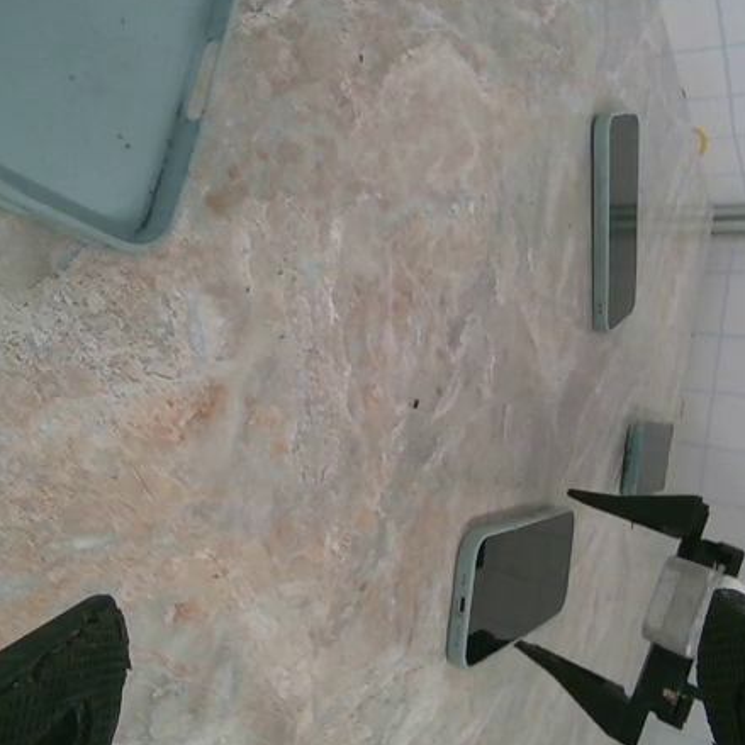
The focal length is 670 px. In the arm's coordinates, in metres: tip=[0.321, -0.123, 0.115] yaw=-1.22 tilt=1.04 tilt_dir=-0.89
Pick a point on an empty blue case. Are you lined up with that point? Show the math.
Empty blue case: at (33, 92)
Spot straight below the gripper: (15, 498)
Error right in the image ~ 0.014 m
Error up in the image ~ 0.091 m
Image right, in the arm's axes = (cos(yaw), sin(yaw)) = (cos(-1.22), sin(-1.22)) = (0.344, -0.939)
Image up, in the arm's axes = (-sin(yaw), cos(yaw)) = (0.939, 0.344)
Move = error right * image right + error up * image up = 0.014 * (0.344, -0.939) + 0.091 * (0.939, 0.344) = (0.090, 0.018) m
New position = tip + move = (0.321, -0.123) + (0.090, 0.018) = (0.411, -0.105) m
Distance to move = sqrt(0.090**2 + 0.018**2) = 0.092 m
Lined up (within 0.02 m)? 0.092 >= 0.02, so no
